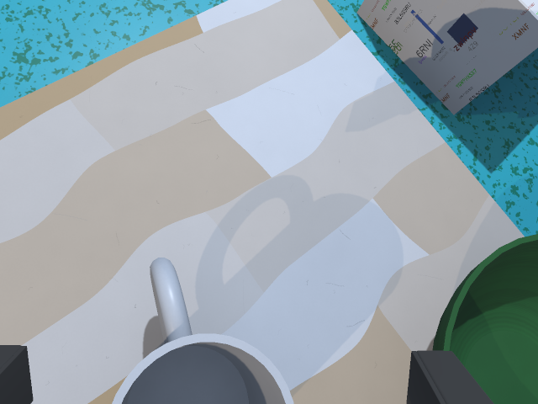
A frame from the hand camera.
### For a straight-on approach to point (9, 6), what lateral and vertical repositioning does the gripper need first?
Left 6 inches, up 4 inches.

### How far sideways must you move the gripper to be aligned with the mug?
Left 1 inch.

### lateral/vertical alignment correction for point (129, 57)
Left 3 inches, up 3 inches.

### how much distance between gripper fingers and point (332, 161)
8 inches.

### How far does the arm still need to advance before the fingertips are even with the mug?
5 inches.

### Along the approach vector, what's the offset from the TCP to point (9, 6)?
8 inches.

